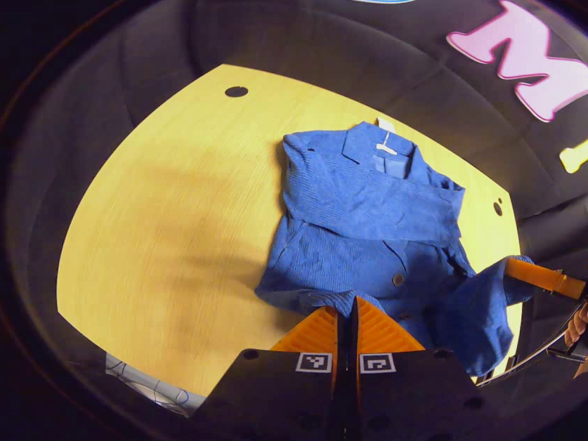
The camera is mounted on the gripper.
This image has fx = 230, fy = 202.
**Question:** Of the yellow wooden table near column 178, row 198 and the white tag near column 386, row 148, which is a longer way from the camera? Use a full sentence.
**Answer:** Given the yellow wooden table near column 178, row 198 and the white tag near column 386, row 148, the farther one from the lens is the white tag.

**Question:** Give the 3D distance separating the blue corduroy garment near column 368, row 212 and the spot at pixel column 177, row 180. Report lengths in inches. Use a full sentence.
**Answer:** The direct distance between the blue corduroy garment near column 368, row 212 and the spot at pixel column 177, row 180 works out to 13.1 in.

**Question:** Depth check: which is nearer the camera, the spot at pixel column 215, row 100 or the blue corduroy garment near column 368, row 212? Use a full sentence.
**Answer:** Comparing the spot at pixel column 215, row 100 and the blue corduroy garment near column 368, row 212, the smaller distance from the camera belongs to the blue corduroy garment near column 368, row 212.

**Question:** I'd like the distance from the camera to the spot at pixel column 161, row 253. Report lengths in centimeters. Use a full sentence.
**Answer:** In this image, the depth of the spot at pixel column 161, row 253 is roughly 29.3 cm.

